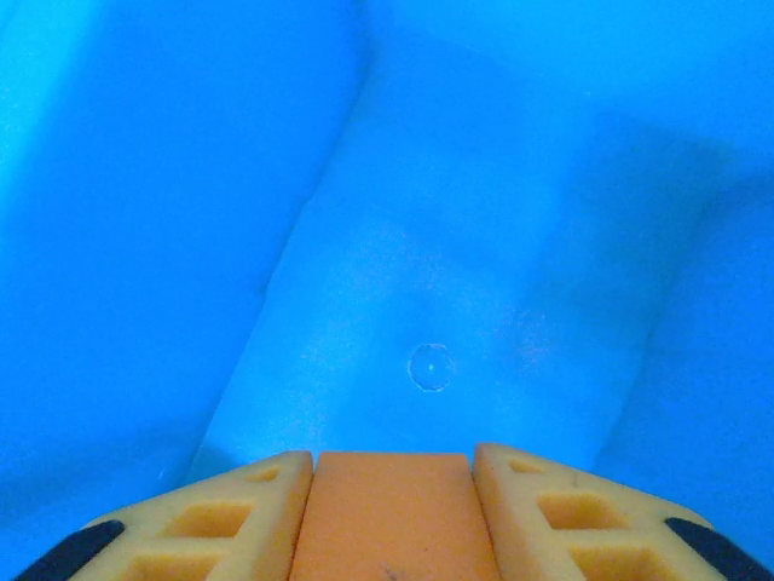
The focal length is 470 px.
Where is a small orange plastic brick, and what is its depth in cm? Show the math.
Pixel: (393, 534)
Edge pixels: (304, 516), (483, 516)
Span in pixels = 483 − 304 = 179 px
Real span ≈ 2.9 cm
Depth = focal length × real span ÷ span in pixels = 470 × 2.9 ÷ 179 = 7.6 cm
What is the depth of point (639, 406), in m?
0.149
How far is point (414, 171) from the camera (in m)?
0.168
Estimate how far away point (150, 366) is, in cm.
11.4
